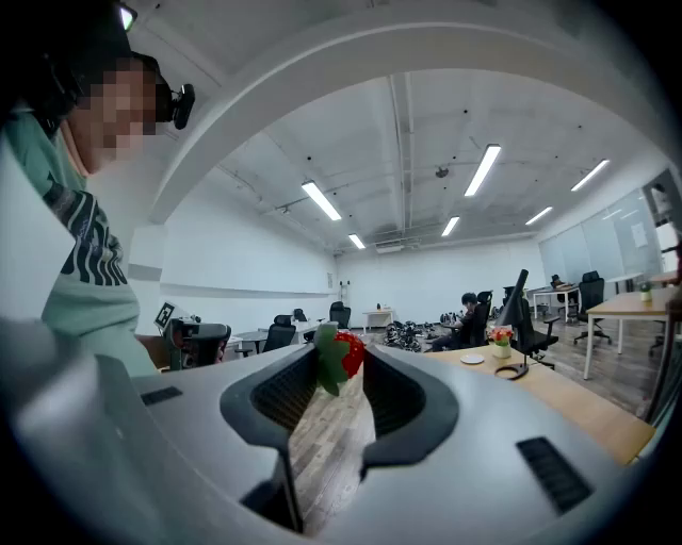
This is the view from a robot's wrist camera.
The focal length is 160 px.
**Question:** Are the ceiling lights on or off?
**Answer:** The ceiling lights are on.

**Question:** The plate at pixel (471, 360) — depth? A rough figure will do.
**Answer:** about 0.8 meters

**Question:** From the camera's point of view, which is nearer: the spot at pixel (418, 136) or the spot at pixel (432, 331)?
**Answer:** the spot at pixel (418, 136)

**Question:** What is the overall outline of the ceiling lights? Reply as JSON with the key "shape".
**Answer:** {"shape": "long thin rectangle"}

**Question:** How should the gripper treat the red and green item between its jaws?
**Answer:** Grip it gently, without crushing it.

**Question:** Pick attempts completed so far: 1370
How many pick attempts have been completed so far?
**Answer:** 1370 pick attempts

